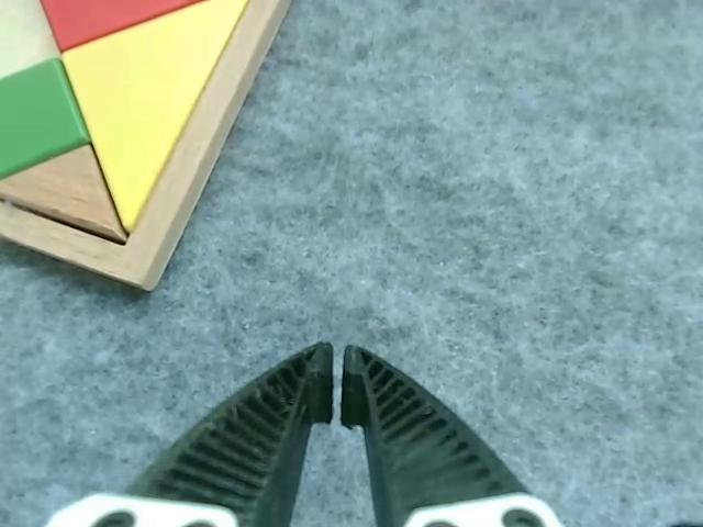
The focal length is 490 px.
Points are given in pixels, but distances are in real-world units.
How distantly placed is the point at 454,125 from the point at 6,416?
16.0 centimetres

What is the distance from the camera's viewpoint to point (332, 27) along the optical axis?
0.572 feet

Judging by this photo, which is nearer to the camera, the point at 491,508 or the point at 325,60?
the point at 491,508

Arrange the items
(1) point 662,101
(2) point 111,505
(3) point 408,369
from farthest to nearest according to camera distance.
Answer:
(1) point 662,101 → (3) point 408,369 → (2) point 111,505

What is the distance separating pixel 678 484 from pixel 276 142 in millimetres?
155

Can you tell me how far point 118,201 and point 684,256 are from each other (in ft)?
0.557

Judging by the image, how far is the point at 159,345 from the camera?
0.145 m

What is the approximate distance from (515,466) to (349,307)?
2.50 inches

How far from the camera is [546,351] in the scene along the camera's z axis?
5.66 inches

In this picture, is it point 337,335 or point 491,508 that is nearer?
point 491,508

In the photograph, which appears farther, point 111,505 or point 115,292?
point 115,292

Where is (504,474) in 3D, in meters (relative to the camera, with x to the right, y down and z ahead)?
(0.024, 0.035, 0.083)

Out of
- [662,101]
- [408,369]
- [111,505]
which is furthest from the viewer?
[662,101]

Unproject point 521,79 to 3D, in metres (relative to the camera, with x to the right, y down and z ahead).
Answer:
(0.053, -0.062, 0.168)

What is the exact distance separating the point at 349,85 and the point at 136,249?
87 millimetres

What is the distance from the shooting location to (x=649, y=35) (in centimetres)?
17.3

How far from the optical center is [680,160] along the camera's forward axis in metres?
0.159

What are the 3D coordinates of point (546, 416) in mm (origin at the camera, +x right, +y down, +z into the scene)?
(51, 43, 140)

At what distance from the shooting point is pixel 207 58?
0.526 ft

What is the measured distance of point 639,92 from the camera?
16.6 cm

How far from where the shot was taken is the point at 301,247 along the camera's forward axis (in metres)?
0.153

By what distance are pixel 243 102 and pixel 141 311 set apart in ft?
0.247

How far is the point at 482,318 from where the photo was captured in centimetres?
14.7
